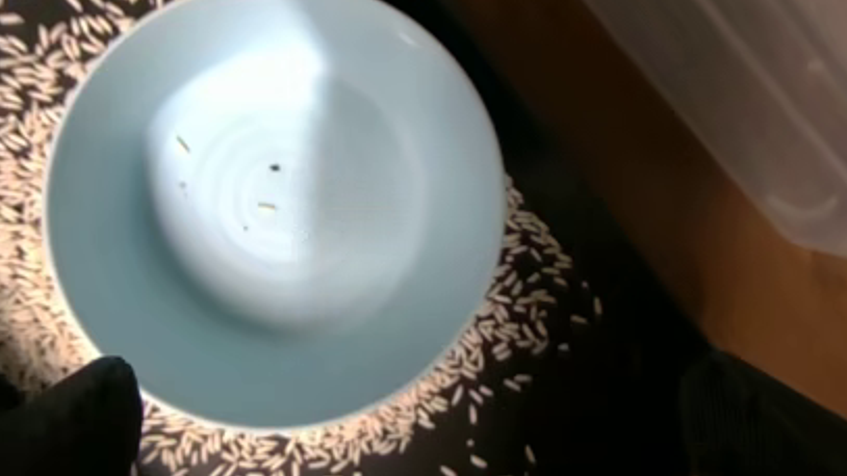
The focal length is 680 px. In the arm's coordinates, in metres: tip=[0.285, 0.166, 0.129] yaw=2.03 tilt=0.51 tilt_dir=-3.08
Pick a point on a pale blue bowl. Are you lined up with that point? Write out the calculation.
Pale blue bowl: pixel (275, 192)
Spot straight below the gripper: (324, 256)
Gap right in the image ≈ -0.016 m
Gap up in the image ≈ 0.021 m
Image right, in the arm's axes = (cos(yaw), sin(yaw)) = (cos(2.03), sin(2.03)) = (-0.443, 0.896)
Image up, in the arm's axes = (-sin(yaw), cos(yaw)) = (-0.896, -0.443)
Move = gap right × image right + gap up × image up = -0.016 × (-0.443, 0.896) + 0.021 × (-0.896, -0.443) = (-0.012, -0.024) m
Target = tip + move = (0.285, 0.166) + (-0.012, -0.024) = (0.273, 0.142) m
Length of the move = √((-0.012)² + (-0.024)²) = 0.027 m
Lined up (within 0.02 m)? 0.027 ≥ 0.02, so no
